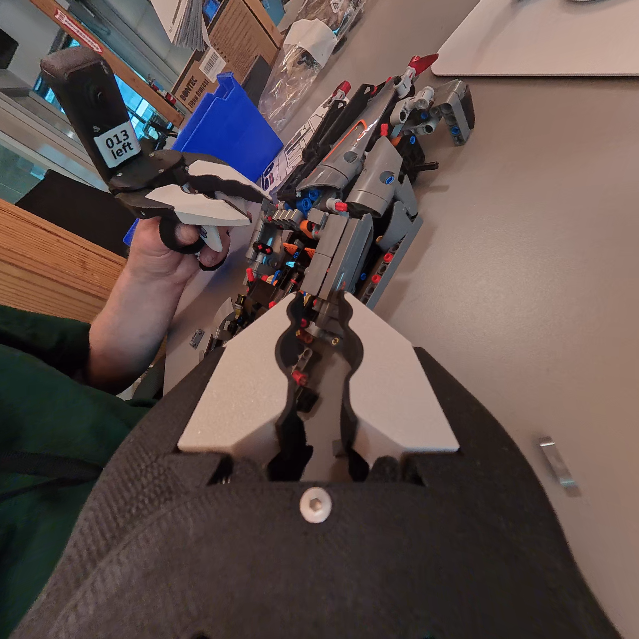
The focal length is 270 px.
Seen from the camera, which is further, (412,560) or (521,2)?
(521,2)

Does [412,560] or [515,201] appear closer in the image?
[412,560]

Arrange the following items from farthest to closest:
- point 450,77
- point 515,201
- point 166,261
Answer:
1. point 166,261
2. point 450,77
3. point 515,201

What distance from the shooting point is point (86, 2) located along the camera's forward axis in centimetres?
422.6

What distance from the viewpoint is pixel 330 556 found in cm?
4.3

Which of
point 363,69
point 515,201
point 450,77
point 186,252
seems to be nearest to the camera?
point 515,201

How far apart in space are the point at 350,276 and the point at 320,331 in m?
0.04

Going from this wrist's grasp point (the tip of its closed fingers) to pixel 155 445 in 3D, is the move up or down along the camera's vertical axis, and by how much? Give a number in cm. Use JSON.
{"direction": "down", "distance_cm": 4.4}

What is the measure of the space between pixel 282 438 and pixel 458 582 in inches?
1.77

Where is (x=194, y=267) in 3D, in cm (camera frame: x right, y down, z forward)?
(-16.0, -6.6, 34.4)

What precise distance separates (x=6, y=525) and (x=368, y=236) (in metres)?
0.33

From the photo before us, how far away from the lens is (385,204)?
154mm

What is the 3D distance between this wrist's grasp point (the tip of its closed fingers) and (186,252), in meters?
0.20

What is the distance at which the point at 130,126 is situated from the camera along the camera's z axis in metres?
0.25

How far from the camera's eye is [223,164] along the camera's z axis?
0.849 feet

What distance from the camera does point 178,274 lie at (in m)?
0.34

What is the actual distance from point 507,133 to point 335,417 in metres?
0.20

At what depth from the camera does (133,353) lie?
0.39 metres

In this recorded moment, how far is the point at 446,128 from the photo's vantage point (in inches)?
7.73

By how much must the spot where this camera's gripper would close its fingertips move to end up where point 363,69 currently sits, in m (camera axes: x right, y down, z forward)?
(0.054, -0.297, 0.182)

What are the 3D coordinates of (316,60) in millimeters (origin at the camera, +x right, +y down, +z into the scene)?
(-5, -390, 403)

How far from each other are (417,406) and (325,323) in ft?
0.29

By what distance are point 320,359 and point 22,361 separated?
0.31 meters

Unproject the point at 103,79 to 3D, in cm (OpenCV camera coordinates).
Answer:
(-17.3, -19.2, 21.4)

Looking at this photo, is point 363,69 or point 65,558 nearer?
point 65,558

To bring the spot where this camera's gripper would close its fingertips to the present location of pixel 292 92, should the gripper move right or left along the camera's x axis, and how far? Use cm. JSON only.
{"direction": "left", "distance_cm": 4.3}

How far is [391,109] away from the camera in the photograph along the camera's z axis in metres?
0.17
